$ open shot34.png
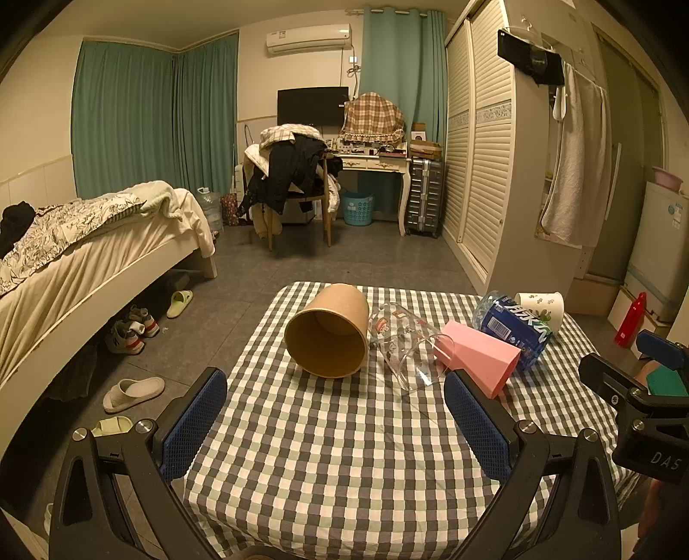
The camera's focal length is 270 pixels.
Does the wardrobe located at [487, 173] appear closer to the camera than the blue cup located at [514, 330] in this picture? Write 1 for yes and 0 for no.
0
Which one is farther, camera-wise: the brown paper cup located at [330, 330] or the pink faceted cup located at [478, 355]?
the brown paper cup
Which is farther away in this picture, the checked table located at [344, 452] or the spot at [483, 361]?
the spot at [483, 361]
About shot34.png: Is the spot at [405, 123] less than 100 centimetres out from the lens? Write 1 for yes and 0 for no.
0
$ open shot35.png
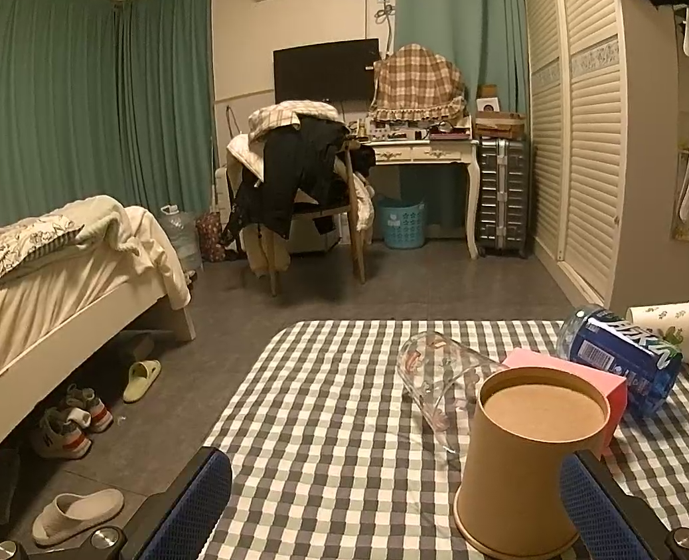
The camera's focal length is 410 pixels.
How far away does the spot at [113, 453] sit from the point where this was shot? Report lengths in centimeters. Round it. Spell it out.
one hundred one centimetres
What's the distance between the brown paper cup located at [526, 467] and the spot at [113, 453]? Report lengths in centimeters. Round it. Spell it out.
one hundred twenty-three centimetres
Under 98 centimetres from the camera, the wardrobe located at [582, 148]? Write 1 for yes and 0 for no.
0
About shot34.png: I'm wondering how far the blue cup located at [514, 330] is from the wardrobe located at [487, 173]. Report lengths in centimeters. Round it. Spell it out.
one hundred fifty-two centimetres
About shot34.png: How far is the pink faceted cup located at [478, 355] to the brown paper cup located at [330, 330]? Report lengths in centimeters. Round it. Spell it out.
nineteen centimetres
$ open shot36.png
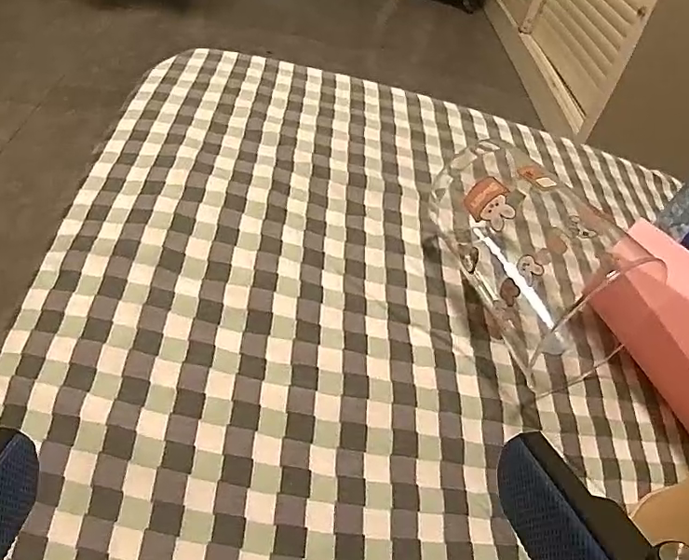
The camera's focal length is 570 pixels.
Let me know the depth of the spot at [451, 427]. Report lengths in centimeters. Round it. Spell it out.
twenty centimetres
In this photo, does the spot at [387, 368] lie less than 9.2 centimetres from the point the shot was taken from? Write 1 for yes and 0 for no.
0
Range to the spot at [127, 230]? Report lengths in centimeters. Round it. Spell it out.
twenty-two centimetres
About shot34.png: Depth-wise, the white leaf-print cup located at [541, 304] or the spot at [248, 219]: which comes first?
the white leaf-print cup located at [541, 304]
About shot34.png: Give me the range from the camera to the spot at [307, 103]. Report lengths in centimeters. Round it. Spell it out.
two hundred sixteen centimetres
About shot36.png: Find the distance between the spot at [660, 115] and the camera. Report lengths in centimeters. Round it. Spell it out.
one hundred twenty centimetres
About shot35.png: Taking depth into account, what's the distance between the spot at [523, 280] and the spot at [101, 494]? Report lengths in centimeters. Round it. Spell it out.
two hundred two centimetres
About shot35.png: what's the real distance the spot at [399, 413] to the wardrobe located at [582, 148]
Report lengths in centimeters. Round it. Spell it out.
one hundred seventy-three centimetres
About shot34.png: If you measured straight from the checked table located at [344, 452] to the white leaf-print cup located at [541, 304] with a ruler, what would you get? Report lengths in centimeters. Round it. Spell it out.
thirty-six centimetres
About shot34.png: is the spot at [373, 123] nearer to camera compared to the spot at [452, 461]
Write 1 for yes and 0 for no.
0
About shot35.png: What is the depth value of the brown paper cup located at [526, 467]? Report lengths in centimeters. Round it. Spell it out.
sixteen centimetres
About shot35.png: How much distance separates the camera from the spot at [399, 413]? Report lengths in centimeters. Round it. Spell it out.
thirty-two centimetres
